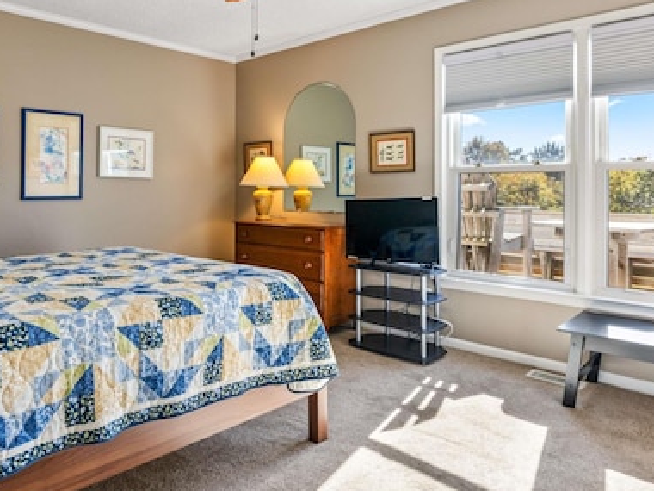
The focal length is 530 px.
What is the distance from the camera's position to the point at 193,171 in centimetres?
490

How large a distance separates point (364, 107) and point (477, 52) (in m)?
0.95

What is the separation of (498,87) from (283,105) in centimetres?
192

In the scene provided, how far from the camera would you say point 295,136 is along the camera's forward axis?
4.88 meters

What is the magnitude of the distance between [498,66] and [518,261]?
1.32m

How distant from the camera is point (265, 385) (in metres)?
2.28

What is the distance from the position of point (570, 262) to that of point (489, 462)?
1.63 meters

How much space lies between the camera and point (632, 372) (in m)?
3.43

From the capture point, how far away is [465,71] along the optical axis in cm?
387

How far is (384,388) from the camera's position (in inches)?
128

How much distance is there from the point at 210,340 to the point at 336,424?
95cm

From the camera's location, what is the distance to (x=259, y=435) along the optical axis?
8.36 feet

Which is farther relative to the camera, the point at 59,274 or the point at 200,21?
the point at 200,21

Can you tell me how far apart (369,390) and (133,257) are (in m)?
1.56

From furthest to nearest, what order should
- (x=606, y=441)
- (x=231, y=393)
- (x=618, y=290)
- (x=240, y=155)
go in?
(x=240, y=155), (x=618, y=290), (x=606, y=441), (x=231, y=393)

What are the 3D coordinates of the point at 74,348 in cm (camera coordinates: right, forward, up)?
(-81, 164, -33)

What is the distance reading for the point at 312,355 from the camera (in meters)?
2.46

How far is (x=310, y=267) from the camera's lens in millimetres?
4216

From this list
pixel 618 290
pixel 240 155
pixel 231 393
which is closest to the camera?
pixel 231 393

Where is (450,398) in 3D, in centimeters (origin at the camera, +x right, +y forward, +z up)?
(64, 314, -82)

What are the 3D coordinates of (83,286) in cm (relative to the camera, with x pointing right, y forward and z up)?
(-101, 209, -17)

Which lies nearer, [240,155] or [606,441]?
[606,441]
